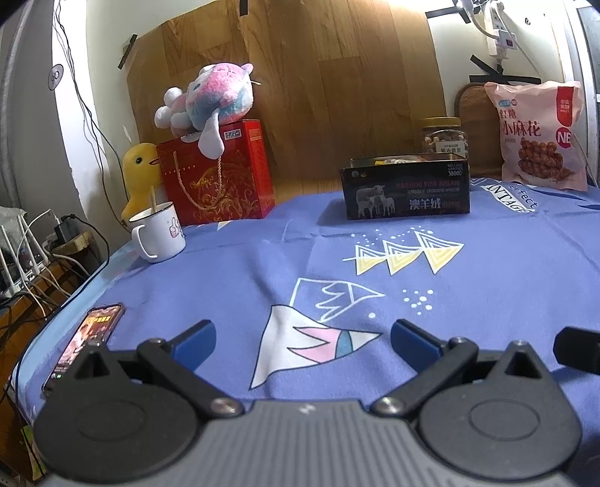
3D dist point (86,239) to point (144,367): 0.703 meters
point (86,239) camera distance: 0.552 meters
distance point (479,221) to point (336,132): 0.358 meters
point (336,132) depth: 0.556 meters
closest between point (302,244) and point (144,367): point (144,367)
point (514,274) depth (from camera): 0.228 meters
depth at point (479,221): 0.337 meters
